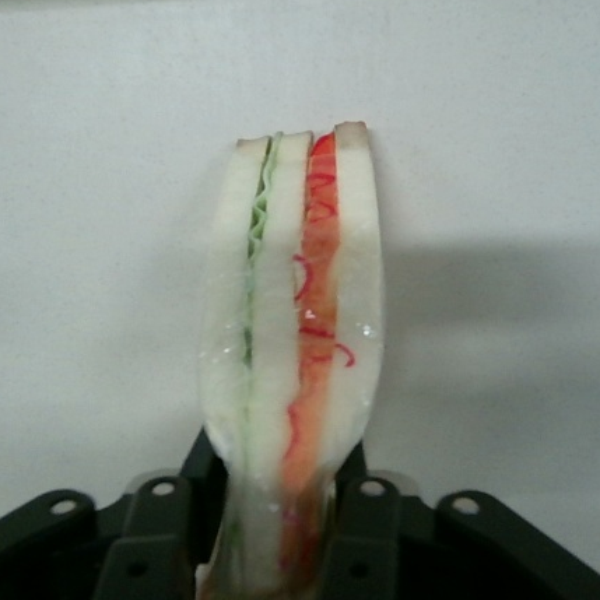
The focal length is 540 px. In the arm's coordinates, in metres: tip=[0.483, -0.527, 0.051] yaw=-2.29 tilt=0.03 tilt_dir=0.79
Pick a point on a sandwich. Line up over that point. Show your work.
Sandwich: at (294, 348)
Where the gripper would land: (285, 445)
Error right in the image: about 0.005 m
Error up in the image: about 0.038 m
Image right, in the arm's axes = (cos(yaw), sin(yaw)) = (cos(-2.29), sin(-2.29)) = (-0.659, -0.752)
Image up, in the arm's axes = (-sin(yaw), cos(yaw)) = (0.752, -0.659)
Move = error right * image right + error up * image up = 0.005 * (-0.659, -0.752) + 0.038 * (0.752, -0.659) = (0.025, -0.029) m
New position = tip + move = (0.483, -0.527) + (0.025, -0.029) = (0.508, -0.556) m
Distance to move = sqrt(0.025^2 + (-0.029)^2) = 0.038 m
Lined up to begin with (within 0.02 m)? 0.038 >= 0.02, so no
